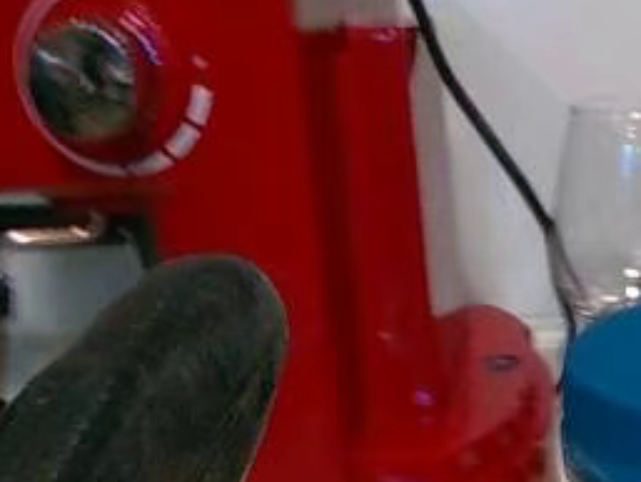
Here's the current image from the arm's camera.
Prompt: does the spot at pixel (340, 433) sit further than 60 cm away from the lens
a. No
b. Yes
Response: a.

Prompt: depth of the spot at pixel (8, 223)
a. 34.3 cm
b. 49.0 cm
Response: b.

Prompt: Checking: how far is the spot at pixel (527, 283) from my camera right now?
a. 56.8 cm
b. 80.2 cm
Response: a.

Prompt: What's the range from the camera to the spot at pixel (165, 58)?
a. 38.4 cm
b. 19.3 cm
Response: a.

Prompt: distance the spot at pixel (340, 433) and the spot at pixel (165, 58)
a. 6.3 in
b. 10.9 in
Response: a.

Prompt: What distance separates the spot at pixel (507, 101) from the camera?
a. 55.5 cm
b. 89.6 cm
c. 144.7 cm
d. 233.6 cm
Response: a.

